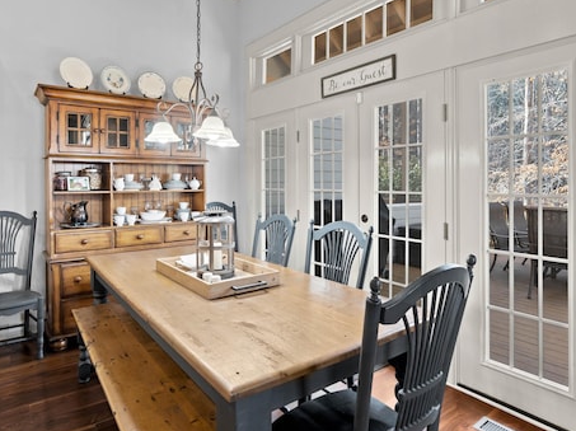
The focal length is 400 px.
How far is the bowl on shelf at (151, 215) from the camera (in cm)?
393.2
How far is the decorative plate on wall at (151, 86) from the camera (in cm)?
407.8
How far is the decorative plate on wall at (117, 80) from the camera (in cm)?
387.5
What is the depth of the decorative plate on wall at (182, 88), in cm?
427.0
